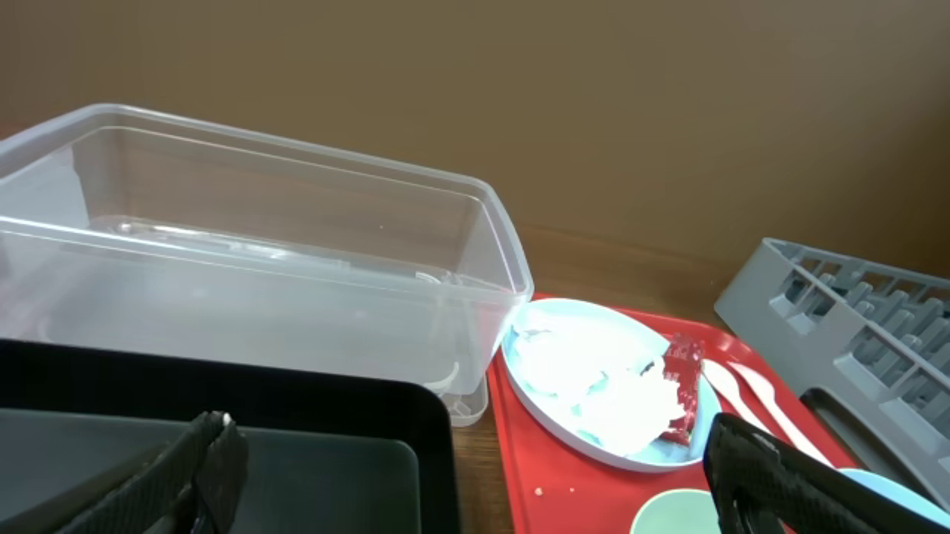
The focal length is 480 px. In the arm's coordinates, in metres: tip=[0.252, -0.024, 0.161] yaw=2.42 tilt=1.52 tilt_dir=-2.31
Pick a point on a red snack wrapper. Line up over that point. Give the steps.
Red snack wrapper: pixel (685, 355)
Spot straight below the gripper: below the image
Error right in the image ≈ 0.228 m
Error up in the image ≈ 0.265 m
Image right, in the arm's axes = (cos(yaw), sin(yaw)) = (cos(2.42), sin(2.42)) = (-0.751, 0.661)
Image up, in the arm's axes = (-sin(yaw), cos(yaw)) = (-0.661, -0.751)
Move = error right × image right + error up × image up = 0.228 × (-0.751, 0.661) + 0.265 × (-0.661, -0.751) = (-0.346, -0.048) m
Goal = tip + move = (0.252, -0.024) + (-0.346, -0.048) = (-0.094, -0.072) m
Distance to move = √((-0.346)² + (-0.048)²) = 0.349 m
Lined up to begin with (within 0.02 m)? 0.349 ≥ 0.02, so no
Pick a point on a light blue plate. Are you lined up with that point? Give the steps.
Light blue plate: pixel (664, 457)
Spot straight below the gripper: below the image
Error right in the image ≈ 0.187 m
Error up in the image ≈ 0.169 m
Image right, in the arm's axes = (cos(yaw), sin(yaw)) = (cos(2.42), sin(2.42)) = (-0.751, 0.661)
Image up, in the arm's axes = (-sin(yaw), cos(yaw)) = (-0.661, -0.751)
Move = error right × image right + error up × image up = 0.187 × (-0.751, 0.661) + 0.169 × (-0.661, -0.751) = (-0.252, -0.003) m
Goal = tip + move = (0.252, -0.024) + (-0.252, -0.003) = (0.000, -0.027) m
Distance to move = √((-0.252)² + (-0.003)²) = 0.252 m
Lined up (within 0.02 m)? 0.252 ≥ 0.02, so no
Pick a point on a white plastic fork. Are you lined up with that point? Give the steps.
White plastic fork: pixel (763, 390)
Spot straight below the gripper: below the image
Error right in the image ≈ 0.323 m
Error up in the image ≈ 0.269 m
Image right, in the arm's axes = (cos(yaw), sin(yaw)) = (cos(2.42), sin(2.42)) = (-0.751, 0.661)
Image up, in the arm's axes = (-sin(yaw), cos(yaw)) = (-0.661, -0.751)
Move = error right × image right + error up × image up = 0.323 × (-0.751, 0.661) + 0.269 × (-0.661, -0.751) = (-0.420, 0.011) m
Goal = tip + move = (0.252, -0.024) + (-0.420, 0.011) = (-0.168, -0.013) m
Distance to move = √((-0.420)² + 0.011²) = 0.420 m
Lined up (within 0.02 m)? 0.420 ≥ 0.02, so no
